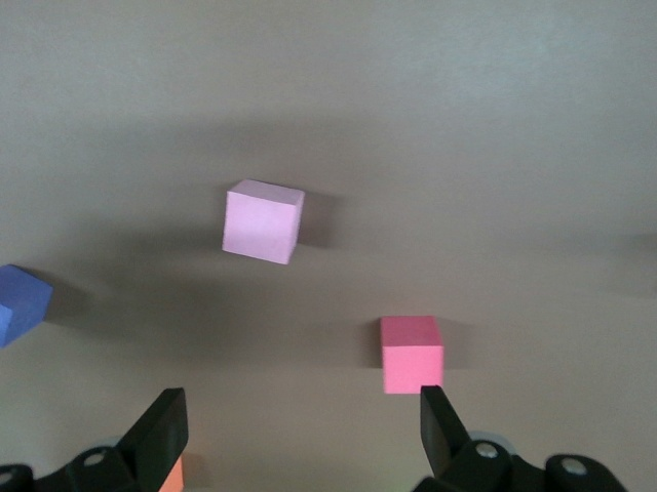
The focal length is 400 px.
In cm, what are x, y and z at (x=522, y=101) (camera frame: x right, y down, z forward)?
(17.6, -13.5, 36.4)

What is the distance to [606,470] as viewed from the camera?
9.6 centimetres

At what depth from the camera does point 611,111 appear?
361mm

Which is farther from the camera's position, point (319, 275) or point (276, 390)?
point (276, 390)

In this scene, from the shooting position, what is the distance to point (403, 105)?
14.68 inches

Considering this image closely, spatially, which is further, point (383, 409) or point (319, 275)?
point (383, 409)

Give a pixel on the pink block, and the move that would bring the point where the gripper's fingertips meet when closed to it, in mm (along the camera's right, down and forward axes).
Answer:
(264, 220), offset (-50, -84, 198)

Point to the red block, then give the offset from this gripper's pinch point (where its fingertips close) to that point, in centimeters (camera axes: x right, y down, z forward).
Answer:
[412, 354], offset (9.3, 4.9, 24.0)

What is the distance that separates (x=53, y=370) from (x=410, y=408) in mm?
472

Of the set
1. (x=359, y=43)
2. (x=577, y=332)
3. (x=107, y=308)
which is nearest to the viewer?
(x=359, y=43)

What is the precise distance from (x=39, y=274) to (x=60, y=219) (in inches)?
3.24

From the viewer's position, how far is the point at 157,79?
383mm

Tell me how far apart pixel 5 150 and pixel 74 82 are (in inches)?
4.51

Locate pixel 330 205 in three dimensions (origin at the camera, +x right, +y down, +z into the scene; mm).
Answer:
(-1, -44, 414)

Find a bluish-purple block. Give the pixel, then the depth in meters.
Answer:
(21, 304), 0.432 meters

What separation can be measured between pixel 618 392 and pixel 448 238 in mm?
288

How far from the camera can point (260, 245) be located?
14.62 inches

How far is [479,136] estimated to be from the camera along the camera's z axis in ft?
1.24

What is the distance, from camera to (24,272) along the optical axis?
0.47 meters

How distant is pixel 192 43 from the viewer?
36.9cm
